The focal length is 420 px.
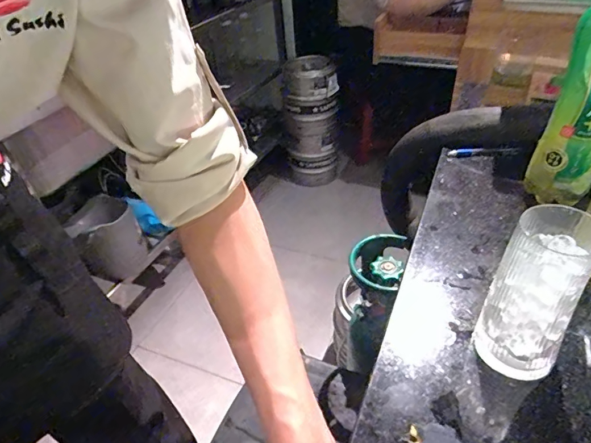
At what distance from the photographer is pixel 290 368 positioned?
33.0cm

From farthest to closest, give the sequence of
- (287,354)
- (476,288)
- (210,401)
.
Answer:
(210,401) → (476,288) → (287,354)

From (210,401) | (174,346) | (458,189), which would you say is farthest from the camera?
(174,346)

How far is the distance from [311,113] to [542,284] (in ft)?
4.871

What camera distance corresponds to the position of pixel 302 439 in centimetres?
30.6

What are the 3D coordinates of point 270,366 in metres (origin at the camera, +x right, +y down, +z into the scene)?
(-0.019, 0.111, 0.321)

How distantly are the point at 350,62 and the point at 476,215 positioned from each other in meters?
1.161

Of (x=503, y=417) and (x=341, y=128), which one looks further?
(x=341, y=128)

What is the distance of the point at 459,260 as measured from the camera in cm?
50.3

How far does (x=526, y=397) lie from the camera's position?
0.371 meters

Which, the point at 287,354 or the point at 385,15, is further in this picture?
the point at 385,15

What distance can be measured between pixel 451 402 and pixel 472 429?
0.085 feet

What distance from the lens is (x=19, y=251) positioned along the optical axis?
1.486ft

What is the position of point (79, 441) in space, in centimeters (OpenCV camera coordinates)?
(-38.5, 39.3, 76.2)

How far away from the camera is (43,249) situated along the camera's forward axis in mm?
473

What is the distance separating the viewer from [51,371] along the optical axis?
1.710ft

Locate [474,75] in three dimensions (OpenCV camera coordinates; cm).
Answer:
(52.2, -42.6, 118.9)

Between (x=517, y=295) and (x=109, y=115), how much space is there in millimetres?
360

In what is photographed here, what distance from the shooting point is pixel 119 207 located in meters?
1.254

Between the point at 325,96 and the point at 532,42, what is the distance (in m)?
0.875

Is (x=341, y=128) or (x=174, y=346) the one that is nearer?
(x=174, y=346)

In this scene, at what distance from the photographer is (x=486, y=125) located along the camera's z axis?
680 millimetres

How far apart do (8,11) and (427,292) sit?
438mm
